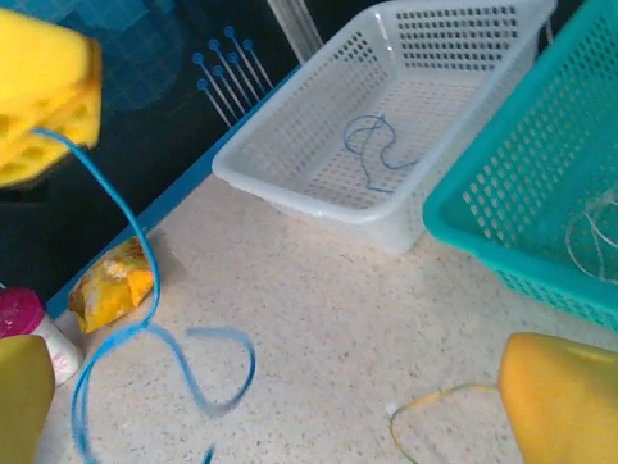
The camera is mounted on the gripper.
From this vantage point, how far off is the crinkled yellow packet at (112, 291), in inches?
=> about 23.9 in
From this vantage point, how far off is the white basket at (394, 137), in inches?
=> about 24.5 in
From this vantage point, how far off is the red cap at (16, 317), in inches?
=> about 21.1 in
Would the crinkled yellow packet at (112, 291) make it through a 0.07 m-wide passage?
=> nope
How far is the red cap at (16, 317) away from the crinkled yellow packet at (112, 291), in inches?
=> about 4.3 in
